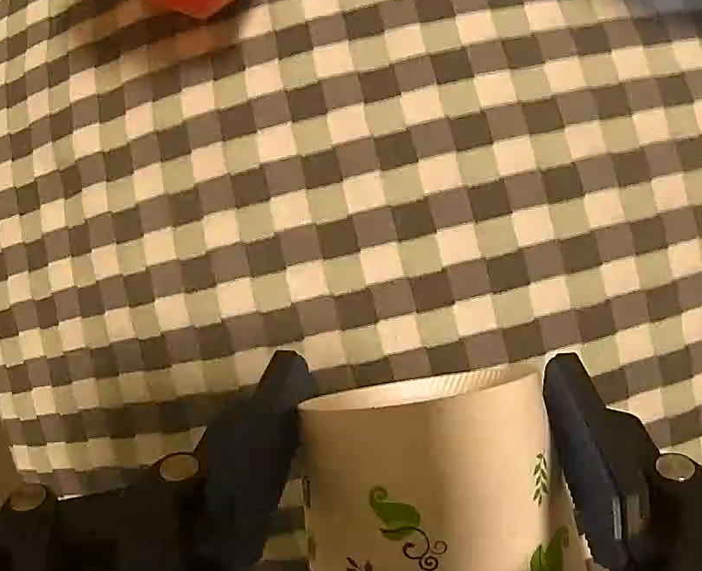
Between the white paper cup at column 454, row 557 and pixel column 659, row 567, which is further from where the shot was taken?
The white paper cup at column 454, row 557
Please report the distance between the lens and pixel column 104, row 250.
15.0cm
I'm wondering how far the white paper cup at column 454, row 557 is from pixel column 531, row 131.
10.4cm
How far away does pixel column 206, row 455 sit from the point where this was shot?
8.6cm
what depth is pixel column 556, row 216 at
13.0cm
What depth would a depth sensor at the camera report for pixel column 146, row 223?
14.7cm
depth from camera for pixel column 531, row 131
13.0cm
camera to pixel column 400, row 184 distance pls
13.6cm
